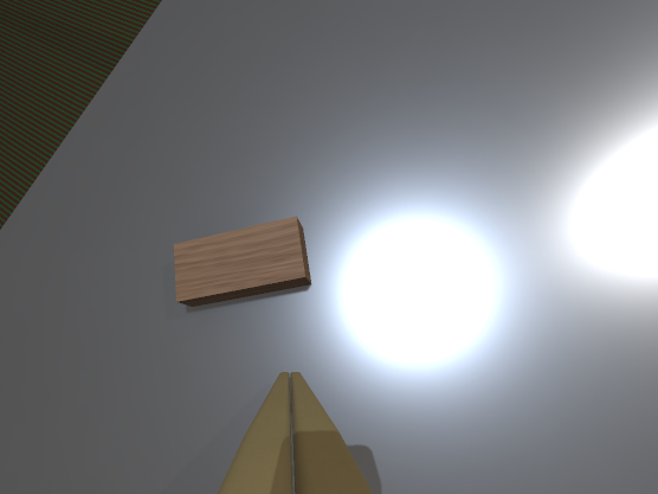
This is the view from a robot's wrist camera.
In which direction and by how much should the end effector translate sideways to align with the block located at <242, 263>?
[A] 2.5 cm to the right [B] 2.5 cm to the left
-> [B]
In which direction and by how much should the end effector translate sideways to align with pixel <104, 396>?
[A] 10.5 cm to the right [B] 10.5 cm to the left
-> [B]
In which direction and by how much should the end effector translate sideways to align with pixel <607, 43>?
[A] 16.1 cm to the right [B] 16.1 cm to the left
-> [A]
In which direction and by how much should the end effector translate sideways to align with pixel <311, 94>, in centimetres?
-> 1.4 cm to the right
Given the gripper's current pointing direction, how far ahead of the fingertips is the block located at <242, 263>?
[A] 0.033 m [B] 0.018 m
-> [B]
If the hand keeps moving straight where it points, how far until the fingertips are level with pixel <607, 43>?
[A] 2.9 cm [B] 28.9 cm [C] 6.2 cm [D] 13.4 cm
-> [A]
